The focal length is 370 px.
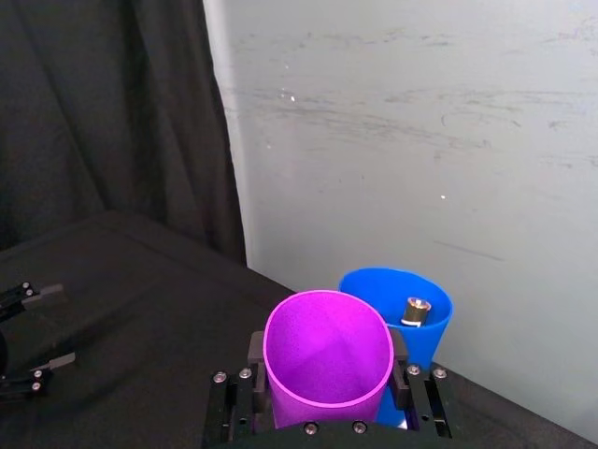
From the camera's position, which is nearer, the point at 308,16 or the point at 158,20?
the point at 308,16

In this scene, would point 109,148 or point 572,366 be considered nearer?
point 572,366

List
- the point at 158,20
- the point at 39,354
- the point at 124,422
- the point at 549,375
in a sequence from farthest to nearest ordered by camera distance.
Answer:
the point at 158,20
the point at 549,375
the point at 39,354
the point at 124,422

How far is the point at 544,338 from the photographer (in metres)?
0.605

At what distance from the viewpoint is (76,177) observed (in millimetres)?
717

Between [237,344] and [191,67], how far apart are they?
0.595 m

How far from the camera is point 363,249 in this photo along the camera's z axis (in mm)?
788

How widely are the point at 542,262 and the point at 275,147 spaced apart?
1.823 feet

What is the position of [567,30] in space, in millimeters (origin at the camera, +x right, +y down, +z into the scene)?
(313, -226, 424)

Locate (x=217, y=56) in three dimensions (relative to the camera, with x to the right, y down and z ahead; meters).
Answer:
(-0.176, -0.366, 0.795)

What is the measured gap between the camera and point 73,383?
397 mm

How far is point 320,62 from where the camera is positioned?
2.160ft

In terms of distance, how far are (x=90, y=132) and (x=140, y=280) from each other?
344 millimetres

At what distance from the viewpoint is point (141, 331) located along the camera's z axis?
18.14 inches

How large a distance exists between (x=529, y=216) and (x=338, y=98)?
0.367 m

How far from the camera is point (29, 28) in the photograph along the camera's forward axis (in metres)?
0.592

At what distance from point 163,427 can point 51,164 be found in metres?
0.562

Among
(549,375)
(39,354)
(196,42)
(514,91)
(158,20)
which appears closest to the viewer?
(39,354)

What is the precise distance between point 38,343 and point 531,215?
691 mm

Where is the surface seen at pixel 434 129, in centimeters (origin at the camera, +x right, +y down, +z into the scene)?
(21.3, -15.0, 57.7)

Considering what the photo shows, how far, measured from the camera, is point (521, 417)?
325 millimetres

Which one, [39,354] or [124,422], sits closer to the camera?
[124,422]

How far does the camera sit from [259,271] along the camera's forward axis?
1107 mm
